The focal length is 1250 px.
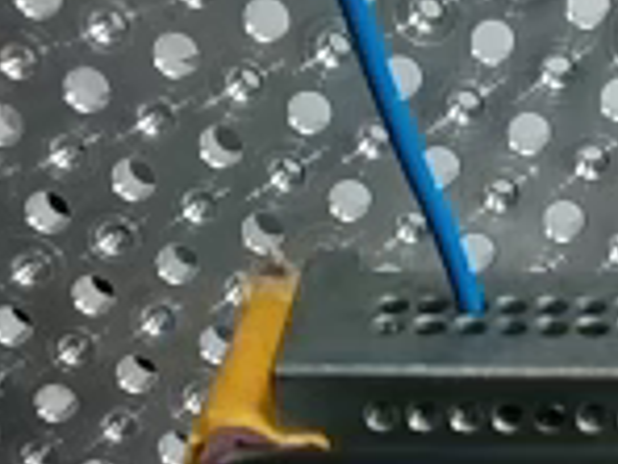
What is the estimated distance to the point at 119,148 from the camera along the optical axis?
268mm

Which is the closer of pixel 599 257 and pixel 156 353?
pixel 599 257

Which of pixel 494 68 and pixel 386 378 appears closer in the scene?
pixel 386 378

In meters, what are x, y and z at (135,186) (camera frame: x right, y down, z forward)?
(-0.036, -0.010, 0.271)

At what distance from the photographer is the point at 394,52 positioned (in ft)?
0.82

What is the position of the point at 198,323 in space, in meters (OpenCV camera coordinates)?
(-0.024, 0.020, 0.278)

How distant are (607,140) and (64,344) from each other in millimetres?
127

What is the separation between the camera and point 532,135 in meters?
0.25

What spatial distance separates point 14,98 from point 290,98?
0.06 metres

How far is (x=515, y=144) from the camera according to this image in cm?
25.3

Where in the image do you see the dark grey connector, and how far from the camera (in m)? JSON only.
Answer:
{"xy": [503, 361], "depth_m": 0.106}

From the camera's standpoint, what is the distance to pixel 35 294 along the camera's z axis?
28.2cm

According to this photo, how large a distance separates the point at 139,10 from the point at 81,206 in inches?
1.74

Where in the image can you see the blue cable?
[352, 2]

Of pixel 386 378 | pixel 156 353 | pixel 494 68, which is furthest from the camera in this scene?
pixel 156 353

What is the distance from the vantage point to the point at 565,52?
0.24 meters

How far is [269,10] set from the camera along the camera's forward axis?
25.2 cm

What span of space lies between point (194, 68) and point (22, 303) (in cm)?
6.6

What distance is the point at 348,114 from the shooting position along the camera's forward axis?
0.843 feet
